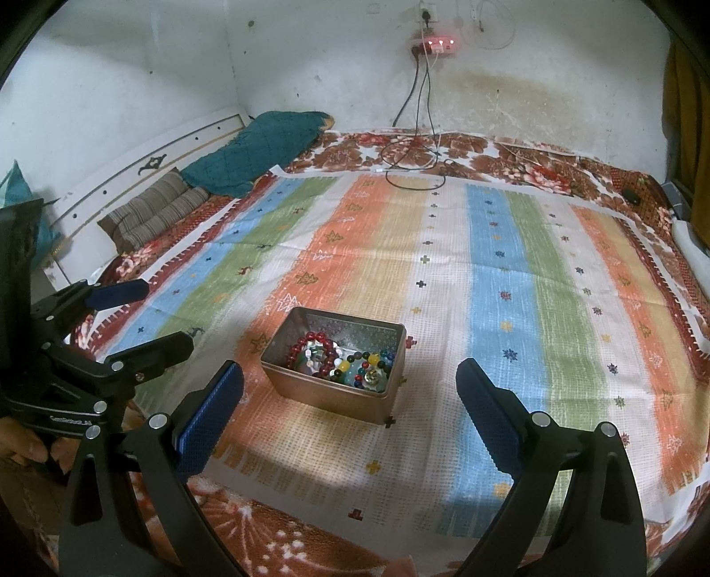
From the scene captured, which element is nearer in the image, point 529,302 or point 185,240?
point 529,302

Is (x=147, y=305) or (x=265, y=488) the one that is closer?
(x=265, y=488)

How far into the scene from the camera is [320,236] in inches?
21.82

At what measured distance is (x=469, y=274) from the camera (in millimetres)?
425

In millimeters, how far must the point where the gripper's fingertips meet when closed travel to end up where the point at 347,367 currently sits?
197

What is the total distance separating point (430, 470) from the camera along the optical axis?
0.713ft

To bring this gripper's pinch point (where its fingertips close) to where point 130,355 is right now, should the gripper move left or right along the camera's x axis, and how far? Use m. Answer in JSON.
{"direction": "left", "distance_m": 0.113}

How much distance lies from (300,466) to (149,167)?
1.11m

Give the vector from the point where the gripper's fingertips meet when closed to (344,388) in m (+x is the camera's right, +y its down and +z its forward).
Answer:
(-0.010, 0.055, 0.114)

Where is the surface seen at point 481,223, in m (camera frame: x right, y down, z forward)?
(0.280, -0.148, 0.544)

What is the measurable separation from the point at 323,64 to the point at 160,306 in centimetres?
111.4

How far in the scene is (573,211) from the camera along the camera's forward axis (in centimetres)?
56.2

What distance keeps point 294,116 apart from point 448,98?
655 mm

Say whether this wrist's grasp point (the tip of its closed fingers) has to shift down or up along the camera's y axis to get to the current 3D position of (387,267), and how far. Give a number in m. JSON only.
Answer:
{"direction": "up", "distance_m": 0.076}

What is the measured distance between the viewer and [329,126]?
3.513 ft

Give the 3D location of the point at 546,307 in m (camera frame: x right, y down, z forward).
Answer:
(0.303, 0.028, 0.354)

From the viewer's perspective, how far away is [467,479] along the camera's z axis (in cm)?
20.4

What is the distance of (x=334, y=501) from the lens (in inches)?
7.93

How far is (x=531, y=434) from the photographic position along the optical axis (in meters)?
0.06

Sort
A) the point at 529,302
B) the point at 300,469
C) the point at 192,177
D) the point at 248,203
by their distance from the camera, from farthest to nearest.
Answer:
1. the point at 192,177
2. the point at 248,203
3. the point at 529,302
4. the point at 300,469

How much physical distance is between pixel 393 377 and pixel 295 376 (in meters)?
0.10

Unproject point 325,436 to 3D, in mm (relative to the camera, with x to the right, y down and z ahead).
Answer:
(-30, 155, 260)

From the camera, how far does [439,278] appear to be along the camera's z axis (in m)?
0.43

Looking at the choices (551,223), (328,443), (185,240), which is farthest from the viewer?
(185,240)

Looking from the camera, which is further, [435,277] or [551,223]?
[551,223]

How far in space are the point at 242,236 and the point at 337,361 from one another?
43.4 cm

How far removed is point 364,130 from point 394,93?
21.7cm
